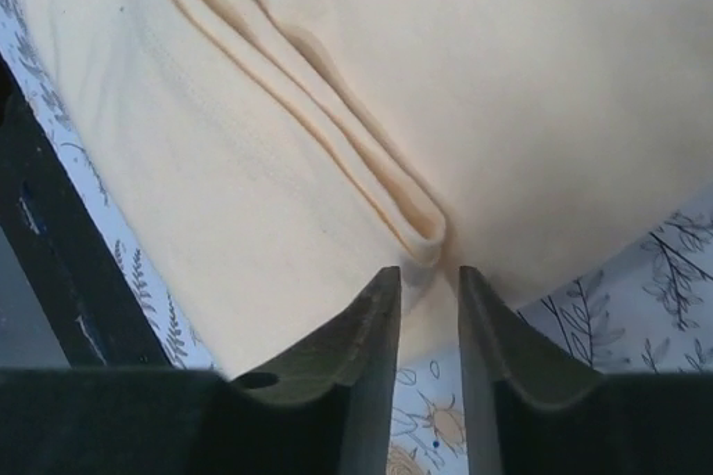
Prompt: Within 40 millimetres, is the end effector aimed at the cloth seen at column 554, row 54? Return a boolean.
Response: false

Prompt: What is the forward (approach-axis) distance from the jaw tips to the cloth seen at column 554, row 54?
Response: 33 millimetres

